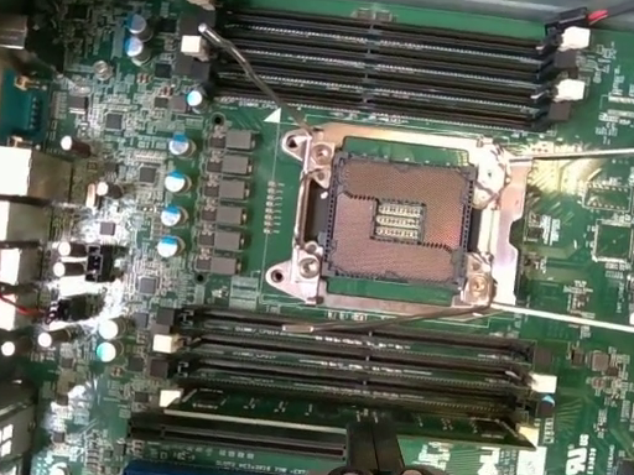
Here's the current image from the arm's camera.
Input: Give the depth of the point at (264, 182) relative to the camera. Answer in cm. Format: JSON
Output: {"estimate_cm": 20.6}
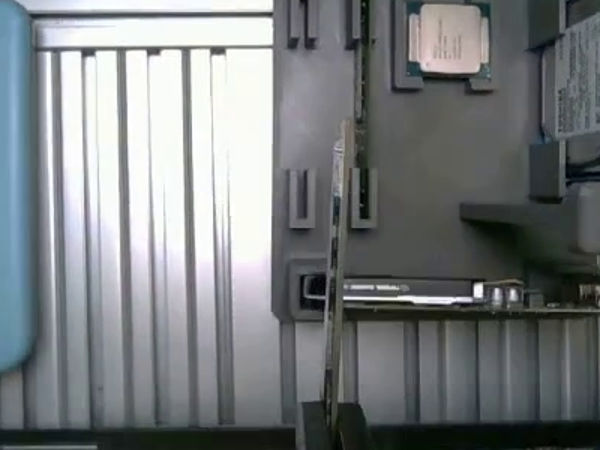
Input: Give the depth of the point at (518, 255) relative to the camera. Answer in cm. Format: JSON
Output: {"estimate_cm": 37.8}
